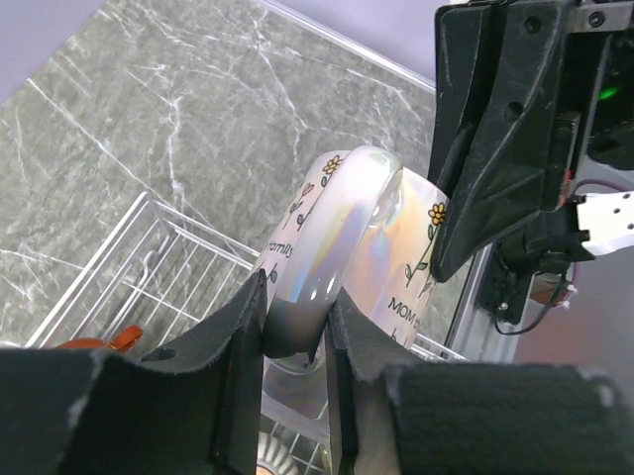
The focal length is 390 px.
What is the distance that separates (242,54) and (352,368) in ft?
2.186

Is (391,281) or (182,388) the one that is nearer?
(182,388)

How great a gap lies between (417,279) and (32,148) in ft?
1.894

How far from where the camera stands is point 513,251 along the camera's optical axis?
543 millimetres

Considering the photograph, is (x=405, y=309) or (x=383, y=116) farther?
(x=383, y=116)

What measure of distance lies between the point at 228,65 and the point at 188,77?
0.067 meters

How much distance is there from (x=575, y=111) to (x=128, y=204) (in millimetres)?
510

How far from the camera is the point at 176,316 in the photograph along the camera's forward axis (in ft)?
1.603

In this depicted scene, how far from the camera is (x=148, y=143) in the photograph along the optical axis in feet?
1.823

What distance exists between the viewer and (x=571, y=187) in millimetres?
197

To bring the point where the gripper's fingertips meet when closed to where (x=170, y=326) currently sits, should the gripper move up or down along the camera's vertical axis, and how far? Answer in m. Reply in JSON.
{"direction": "down", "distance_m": 0.090}

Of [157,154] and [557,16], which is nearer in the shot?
[557,16]

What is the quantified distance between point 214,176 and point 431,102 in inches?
15.43

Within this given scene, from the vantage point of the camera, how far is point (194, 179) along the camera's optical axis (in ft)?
1.805

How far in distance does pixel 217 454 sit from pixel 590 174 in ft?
2.549

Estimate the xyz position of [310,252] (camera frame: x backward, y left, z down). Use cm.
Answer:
(-12.5, 0.2, 0.4)

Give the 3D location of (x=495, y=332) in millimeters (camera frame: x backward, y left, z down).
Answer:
(-554, -259, 134)

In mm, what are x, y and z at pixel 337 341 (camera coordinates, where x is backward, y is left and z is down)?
(-91, -5, 24)

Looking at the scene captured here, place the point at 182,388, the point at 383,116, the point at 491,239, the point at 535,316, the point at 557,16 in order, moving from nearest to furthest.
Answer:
the point at 182,388, the point at 557,16, the point at 491,239, the point at 535,316, the point at 383,116

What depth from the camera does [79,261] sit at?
489mm

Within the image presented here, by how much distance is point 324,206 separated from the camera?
12.8cm

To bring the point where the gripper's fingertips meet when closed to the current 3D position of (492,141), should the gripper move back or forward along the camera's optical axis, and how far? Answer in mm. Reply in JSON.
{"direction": "forward", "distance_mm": 19}

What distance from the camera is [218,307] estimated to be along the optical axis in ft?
1.645

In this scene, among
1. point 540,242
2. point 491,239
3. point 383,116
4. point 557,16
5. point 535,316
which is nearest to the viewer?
point 557,16

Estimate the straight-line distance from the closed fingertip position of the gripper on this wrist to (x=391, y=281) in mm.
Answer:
40

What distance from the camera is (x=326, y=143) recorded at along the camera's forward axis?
0.606 metres

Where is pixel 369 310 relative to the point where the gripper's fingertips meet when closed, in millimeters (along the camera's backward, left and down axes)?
(-8, -28, 11)
